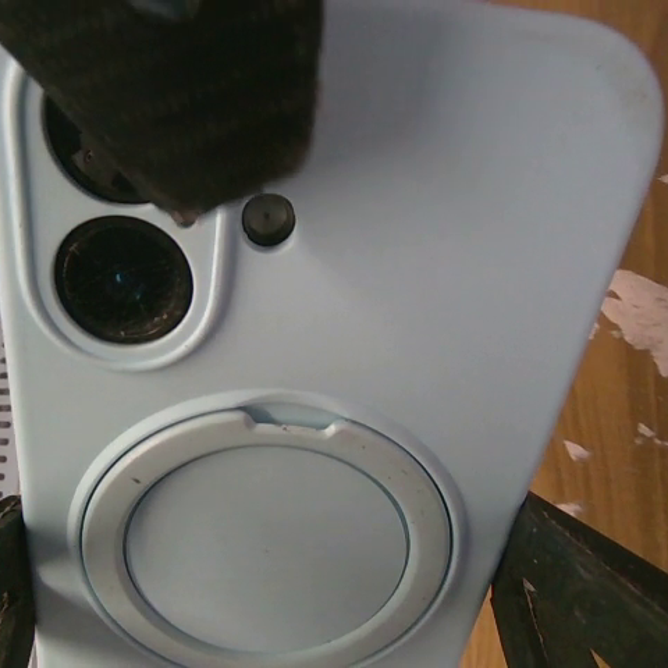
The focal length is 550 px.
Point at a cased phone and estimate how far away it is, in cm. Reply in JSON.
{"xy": [285, 404], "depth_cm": 7.0}
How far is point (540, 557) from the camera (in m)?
0.080
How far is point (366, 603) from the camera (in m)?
0.083
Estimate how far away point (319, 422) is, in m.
0.071
